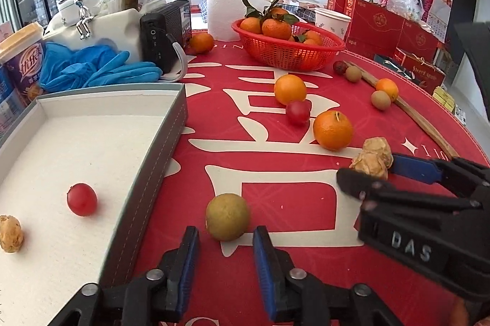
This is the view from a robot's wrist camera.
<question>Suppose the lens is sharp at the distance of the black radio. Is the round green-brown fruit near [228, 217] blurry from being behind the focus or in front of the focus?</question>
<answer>in front of the focus</answer>
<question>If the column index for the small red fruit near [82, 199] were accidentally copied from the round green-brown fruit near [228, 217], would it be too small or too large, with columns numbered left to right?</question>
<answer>too large</answer>
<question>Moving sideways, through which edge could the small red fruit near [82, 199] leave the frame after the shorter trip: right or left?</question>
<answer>left</answer>
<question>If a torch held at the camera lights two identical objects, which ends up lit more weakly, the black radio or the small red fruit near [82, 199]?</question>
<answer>the black radio</answer>
